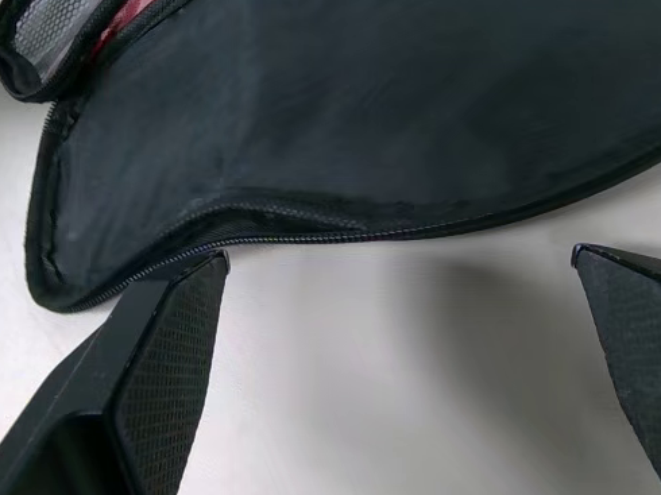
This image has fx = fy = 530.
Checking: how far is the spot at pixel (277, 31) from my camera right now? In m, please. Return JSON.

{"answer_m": 0.181}

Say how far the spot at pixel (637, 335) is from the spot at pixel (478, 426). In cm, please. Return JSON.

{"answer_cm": 4.0}

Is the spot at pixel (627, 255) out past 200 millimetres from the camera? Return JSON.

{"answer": false}

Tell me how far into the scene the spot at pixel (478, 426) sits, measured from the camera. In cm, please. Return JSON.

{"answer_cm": 11.0}

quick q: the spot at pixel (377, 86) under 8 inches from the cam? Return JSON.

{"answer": true}

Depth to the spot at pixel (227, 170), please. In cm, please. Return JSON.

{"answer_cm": 16.5}

